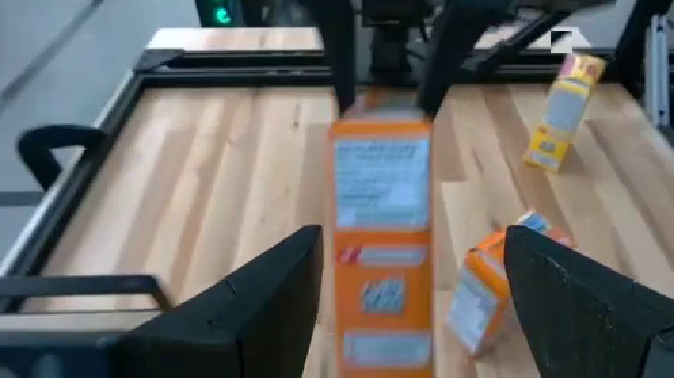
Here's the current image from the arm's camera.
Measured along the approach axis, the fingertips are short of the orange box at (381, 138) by 0.063 m.
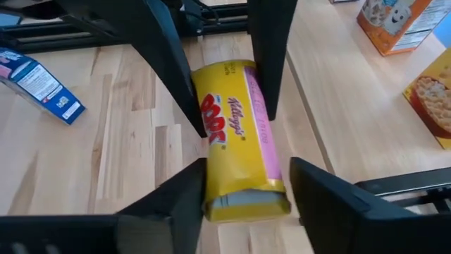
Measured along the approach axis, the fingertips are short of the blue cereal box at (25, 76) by 0.213 m.
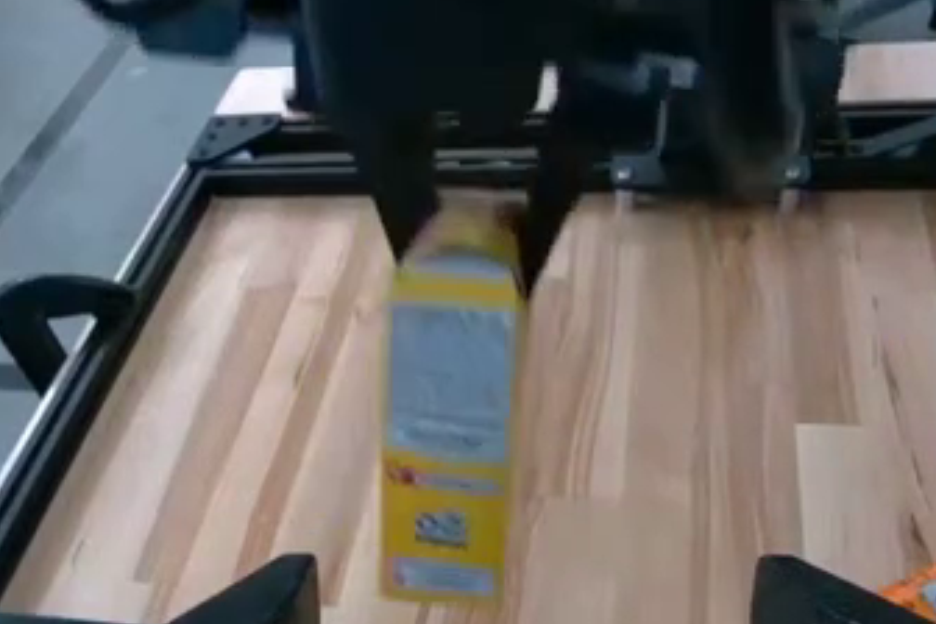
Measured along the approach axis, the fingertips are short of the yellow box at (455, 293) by 0.147 m.
